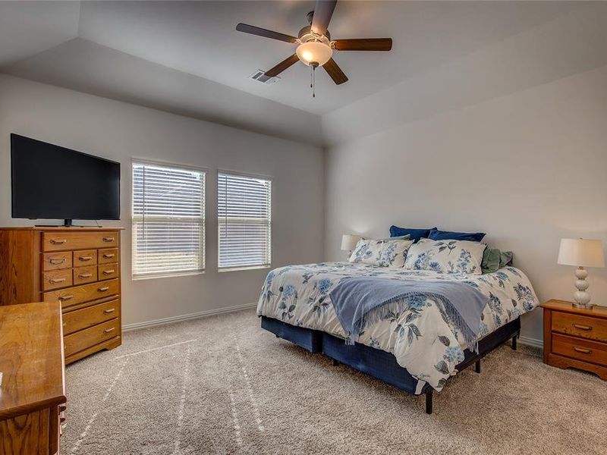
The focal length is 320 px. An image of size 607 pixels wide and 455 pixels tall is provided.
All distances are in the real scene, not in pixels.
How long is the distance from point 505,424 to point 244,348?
2182mm

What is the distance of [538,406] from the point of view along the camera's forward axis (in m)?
2.03

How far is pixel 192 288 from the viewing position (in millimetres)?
4146

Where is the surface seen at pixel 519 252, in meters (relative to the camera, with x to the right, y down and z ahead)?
(2.29, 0.27, 3.25)

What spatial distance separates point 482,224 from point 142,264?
3976mm

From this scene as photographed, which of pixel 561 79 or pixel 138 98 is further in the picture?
pixel 138 98

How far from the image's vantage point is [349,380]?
2.42 meters

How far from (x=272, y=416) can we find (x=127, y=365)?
1485mm

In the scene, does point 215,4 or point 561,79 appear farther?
point 561,79

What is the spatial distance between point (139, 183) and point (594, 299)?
479cm

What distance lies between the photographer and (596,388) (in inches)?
87.9

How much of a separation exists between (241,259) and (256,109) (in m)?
2.08

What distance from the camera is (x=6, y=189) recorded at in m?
2.99

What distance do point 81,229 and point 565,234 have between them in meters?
4.42

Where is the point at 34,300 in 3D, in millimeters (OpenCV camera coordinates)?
(-2014, 550, 2476)

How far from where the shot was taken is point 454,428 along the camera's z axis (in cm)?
182

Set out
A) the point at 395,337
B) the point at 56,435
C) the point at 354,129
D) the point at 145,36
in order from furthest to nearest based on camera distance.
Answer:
the point at 354,129 → the point at 145,36 → the point at 395,337 → the point at 56,435

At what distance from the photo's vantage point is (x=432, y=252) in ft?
11.0

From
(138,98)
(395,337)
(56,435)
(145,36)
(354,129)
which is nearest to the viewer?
(56,435)

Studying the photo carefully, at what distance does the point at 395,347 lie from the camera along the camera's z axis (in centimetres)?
195

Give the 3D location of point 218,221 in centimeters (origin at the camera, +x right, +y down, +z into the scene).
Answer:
(-115, -9, 440)

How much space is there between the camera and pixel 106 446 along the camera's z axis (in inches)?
68.8

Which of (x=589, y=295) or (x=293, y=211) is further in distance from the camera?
(x=293, y=211)
